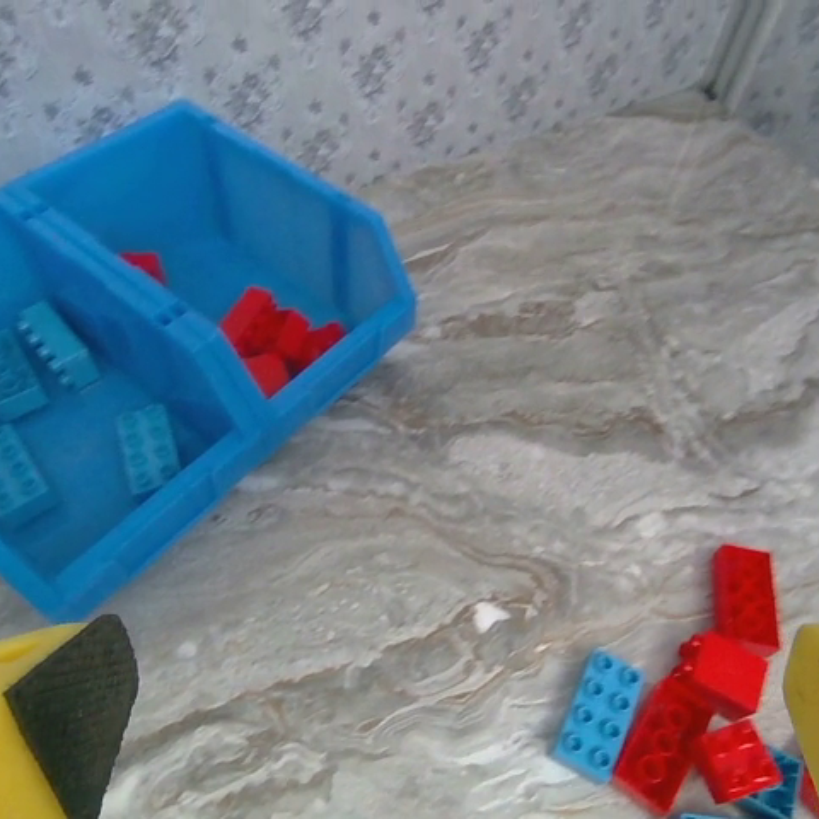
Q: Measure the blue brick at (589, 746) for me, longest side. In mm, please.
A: Around 64 mm, longest side.
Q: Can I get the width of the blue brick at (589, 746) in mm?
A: About 33 mm.
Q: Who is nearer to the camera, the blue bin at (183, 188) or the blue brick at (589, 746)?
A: Going with the blue brick.
